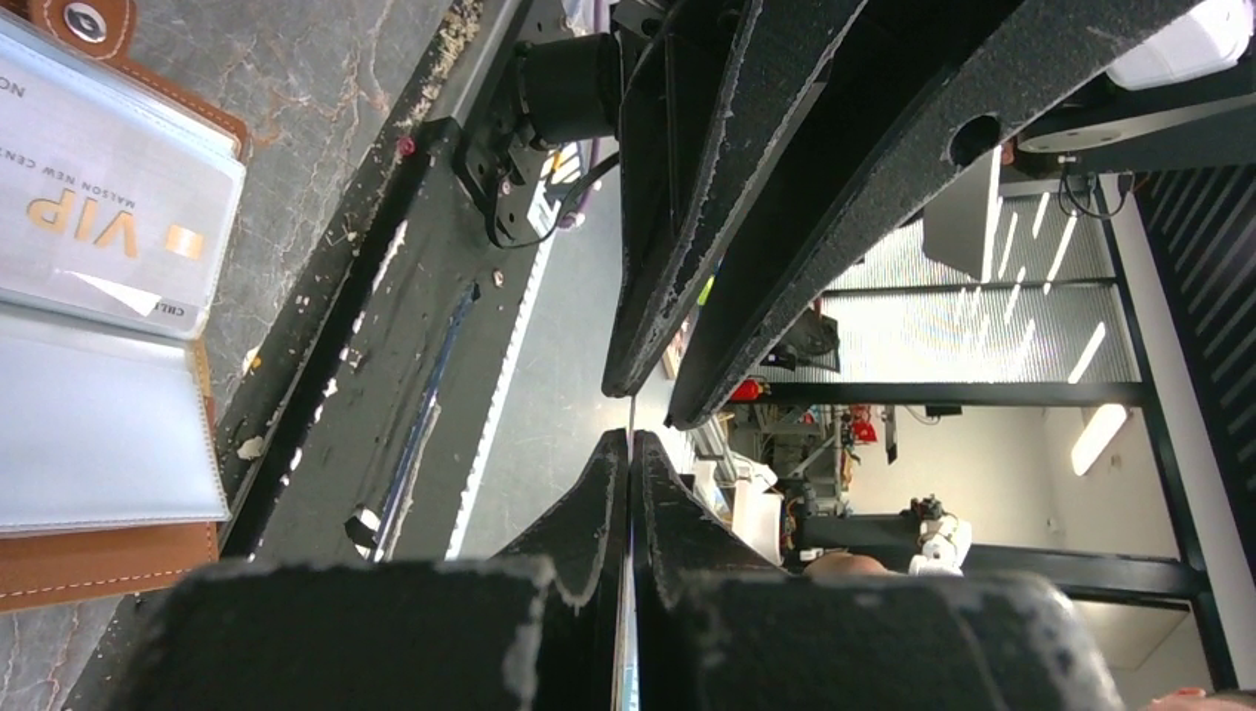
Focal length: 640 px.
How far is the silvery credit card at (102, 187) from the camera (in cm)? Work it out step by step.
Physical size ~ 6.7 cm
Opposite edges: (74, 315), (126, 83)
Size in the image = sqrt((126 - 74)**2 + (315 - 83)**2) = 238 px
Depth = focal length * physical size / size in the image = 640 * 6.7 / 238 = 18.0 cm
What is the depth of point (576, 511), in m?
0.092
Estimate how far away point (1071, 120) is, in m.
0.385
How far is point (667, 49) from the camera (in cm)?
14.0
